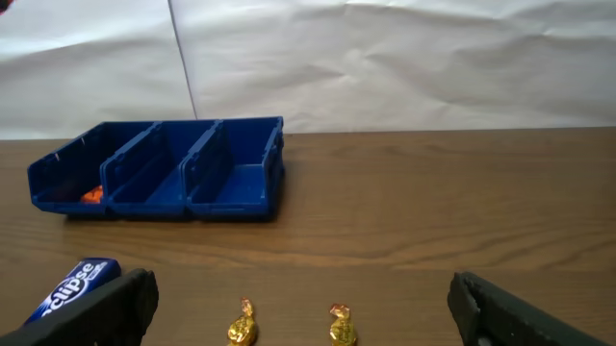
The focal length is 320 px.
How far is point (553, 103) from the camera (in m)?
0.549
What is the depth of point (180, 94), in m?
0.588
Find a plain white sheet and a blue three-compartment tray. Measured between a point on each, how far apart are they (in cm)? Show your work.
Plain white sheet: at (92, 70), depth ≈ 58.7 cm
Blue three-compartment tray: at (197, 168), depth ≈ 38.6 cm
Difference across the image ≈ 32.8 cm
Depth difference = 58.7 - 38.6 = 20.1 cm
Straight-line distance = √(difference across the image² + depth difference²) = √(32.8² + 20.1²) = 38.5 cm
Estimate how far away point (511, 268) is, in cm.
30.8
